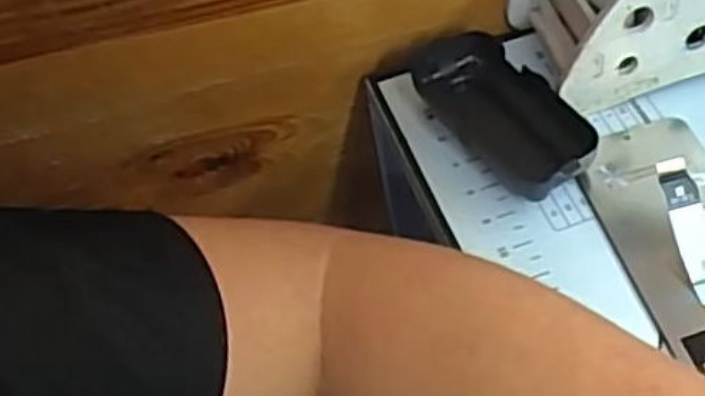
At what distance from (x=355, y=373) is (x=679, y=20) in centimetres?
24.2

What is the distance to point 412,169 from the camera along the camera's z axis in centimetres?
46.1

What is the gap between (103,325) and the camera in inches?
11.75

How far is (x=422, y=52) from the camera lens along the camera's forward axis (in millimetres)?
494

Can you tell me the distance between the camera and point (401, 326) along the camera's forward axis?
33.3 cm

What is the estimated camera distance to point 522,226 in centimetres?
42.7

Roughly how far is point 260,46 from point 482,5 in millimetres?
121

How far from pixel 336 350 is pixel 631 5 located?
0.21m

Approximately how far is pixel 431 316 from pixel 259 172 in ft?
0.77

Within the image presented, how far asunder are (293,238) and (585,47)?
17.5 centimetres

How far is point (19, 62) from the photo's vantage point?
1.461ft

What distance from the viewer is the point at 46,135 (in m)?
0.48

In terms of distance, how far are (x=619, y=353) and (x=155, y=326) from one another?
157 mm

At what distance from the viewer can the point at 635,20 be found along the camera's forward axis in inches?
16.66

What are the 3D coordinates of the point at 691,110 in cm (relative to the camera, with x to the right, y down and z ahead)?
(18.3, -4.8, 45.9)

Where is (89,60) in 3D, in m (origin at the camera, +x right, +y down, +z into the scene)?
(-0.120, -0.065, 0.454)

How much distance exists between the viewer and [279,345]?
1.121 ft

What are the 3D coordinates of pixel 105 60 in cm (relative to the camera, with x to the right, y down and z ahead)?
(-11.3, -6.5, 45.6)

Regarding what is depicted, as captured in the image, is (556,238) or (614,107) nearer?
(556,238)
